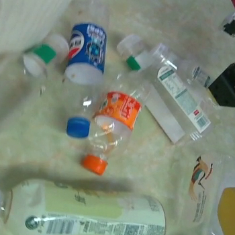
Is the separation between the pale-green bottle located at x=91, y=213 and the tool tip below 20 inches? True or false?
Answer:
True
